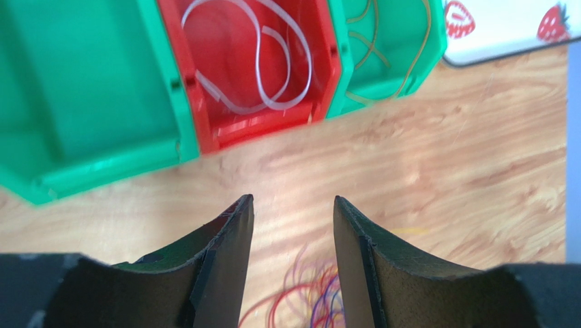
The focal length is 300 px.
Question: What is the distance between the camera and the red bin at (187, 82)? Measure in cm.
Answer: The depth is 19.4 cm.

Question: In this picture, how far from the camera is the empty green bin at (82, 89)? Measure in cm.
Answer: Looks like 23.3 cm.

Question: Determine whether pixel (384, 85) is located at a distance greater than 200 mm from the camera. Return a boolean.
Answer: True

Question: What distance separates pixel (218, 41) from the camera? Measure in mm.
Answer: The camera is 268 mm from pixel (218, 41).

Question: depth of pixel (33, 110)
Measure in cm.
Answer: Depth: 21.8 cm.

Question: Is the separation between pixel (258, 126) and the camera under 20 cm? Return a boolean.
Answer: False

